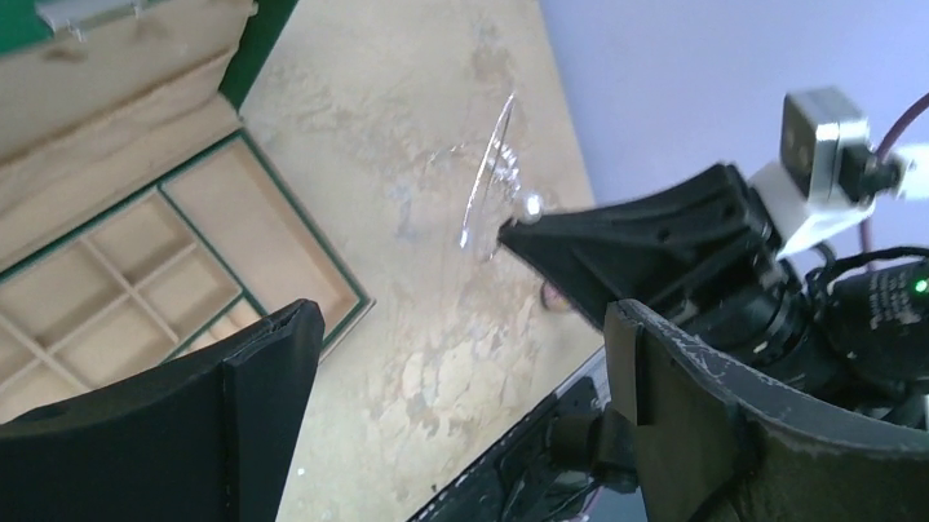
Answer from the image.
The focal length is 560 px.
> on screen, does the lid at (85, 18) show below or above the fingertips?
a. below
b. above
b
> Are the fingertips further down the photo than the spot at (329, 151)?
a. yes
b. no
a
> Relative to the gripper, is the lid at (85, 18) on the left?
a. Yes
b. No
a
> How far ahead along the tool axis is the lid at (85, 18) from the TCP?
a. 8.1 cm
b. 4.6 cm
a
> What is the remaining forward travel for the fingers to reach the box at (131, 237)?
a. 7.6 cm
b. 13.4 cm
b
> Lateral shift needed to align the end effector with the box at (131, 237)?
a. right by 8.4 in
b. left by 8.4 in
b
